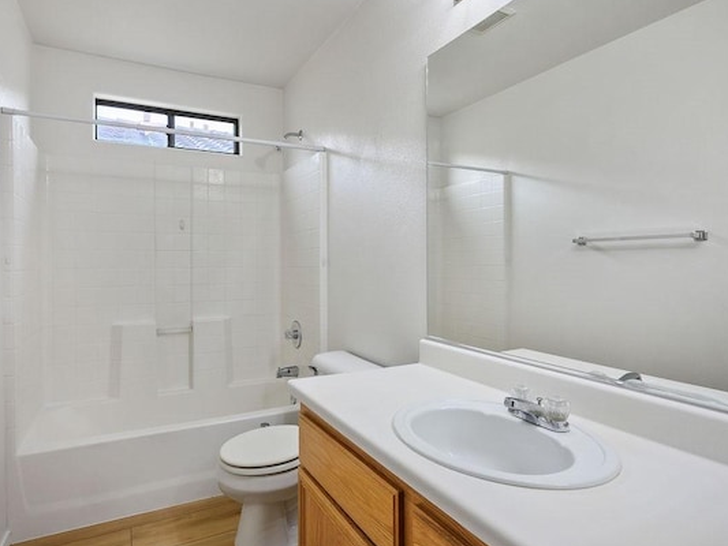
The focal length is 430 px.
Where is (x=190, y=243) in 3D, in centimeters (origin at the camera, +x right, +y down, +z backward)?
(-124, -21, -297)

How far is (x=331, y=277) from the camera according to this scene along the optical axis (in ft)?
8.36

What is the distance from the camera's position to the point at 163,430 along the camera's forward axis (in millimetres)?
2021

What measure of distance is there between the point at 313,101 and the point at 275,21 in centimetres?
54

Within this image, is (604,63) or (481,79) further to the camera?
(481,79)

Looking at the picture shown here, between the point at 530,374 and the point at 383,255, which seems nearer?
the point at 530,374

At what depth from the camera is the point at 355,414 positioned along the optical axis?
1086 millimetres

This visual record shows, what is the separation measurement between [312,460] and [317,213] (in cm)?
164

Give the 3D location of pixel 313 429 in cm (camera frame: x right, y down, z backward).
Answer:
(-15, 46, -126)

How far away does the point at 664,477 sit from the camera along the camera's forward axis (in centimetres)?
78

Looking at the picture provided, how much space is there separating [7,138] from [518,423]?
236cm

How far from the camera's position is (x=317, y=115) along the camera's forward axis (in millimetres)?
2677

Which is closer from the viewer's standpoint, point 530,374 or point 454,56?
point 530,374

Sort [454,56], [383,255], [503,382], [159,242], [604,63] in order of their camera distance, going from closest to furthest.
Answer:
[604,63], [503,382], [454,56], [383,255], [159,242]

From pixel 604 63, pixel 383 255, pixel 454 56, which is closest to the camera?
pixel 604 63

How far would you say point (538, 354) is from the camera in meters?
1.26

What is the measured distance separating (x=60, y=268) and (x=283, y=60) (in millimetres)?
1955

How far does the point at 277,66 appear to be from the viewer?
286cm

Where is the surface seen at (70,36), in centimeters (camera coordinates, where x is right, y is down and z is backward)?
(-173, -140, -240)

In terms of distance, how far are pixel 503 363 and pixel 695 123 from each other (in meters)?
0.75

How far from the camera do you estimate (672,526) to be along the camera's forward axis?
0.64m

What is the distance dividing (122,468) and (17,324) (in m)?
0.84

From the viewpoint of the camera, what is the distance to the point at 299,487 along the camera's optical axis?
1.34m
